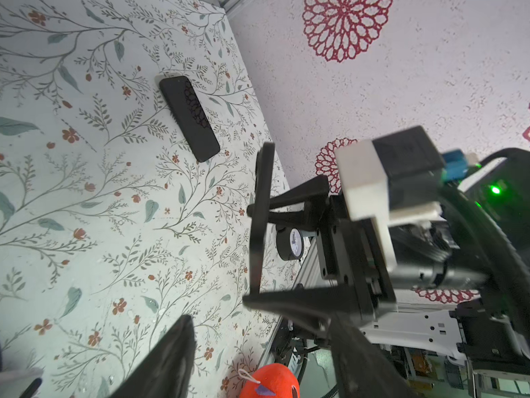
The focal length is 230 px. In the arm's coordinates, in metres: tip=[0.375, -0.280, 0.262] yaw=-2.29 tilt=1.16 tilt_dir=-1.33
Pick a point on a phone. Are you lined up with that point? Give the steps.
Phone: pixel (177, 90)
Going straight down, the gripper lands at: (62, 309)
Offset right in the picture ≈ 0.075 m
Offset up in the picture ≈ 0.333 m
Picture right, in the arm's axes = (cos(yaw), sin(yaw)) = (cos(-2.29), sin(-2.29)) = (-0.659, -0.752)
Picture up, in the arm's axes = (-sin(yaw), cos(yaw)) = (0.752, -0.659)
Move = offset right × picture right + offset up × picture up = 0.075 × (-0.659, -0.752) + 0.333 × (0.752, -0.659) = (0.201, -0.276) m
Target = tip + move = (0.375, -0.280) + (0.201, -0.276) = (0.576, -0.556) m
Distance to move = √(0.201² + (-0.276)²) = 0.341 m
Lined up (within 0.02 m)? 0.341 ≥ 0.02, so no
